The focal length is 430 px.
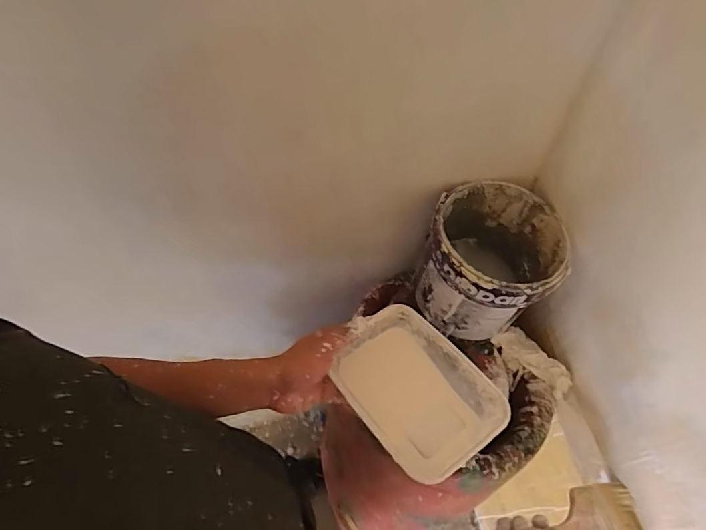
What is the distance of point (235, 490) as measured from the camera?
1.076 feet

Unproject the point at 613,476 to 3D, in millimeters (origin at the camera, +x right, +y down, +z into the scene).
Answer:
(353, 286, 583)

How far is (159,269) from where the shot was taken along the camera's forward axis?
673 mm

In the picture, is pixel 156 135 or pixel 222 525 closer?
pixel 222 525

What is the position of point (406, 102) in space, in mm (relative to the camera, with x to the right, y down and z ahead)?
(61, -186, 492)

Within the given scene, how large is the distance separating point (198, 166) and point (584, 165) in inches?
18.94

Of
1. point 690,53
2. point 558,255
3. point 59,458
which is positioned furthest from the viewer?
point 558,255

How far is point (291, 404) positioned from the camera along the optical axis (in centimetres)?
44.8

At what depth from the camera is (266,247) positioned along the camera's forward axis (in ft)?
2.18

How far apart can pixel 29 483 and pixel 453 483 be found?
0.51 m

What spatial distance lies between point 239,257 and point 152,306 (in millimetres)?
179

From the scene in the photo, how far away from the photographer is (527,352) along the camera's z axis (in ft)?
2.12

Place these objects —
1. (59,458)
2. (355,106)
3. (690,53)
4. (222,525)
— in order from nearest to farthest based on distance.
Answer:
(59,458)
(222,525)
(690,53)
(355,106)

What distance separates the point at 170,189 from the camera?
0.58m

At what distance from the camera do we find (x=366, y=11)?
0.36 meters

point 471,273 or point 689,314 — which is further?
point 471,273

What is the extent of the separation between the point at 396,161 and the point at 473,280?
7.32 inches

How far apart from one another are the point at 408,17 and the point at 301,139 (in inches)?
7.73

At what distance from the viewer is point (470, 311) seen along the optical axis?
59.2 centimetres

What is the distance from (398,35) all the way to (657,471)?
56.2cm

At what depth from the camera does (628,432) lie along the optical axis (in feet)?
1.78

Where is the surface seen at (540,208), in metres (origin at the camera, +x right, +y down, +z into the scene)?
(0.266, -0.080, 0.610)

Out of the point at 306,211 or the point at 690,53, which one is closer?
the point at 690,53
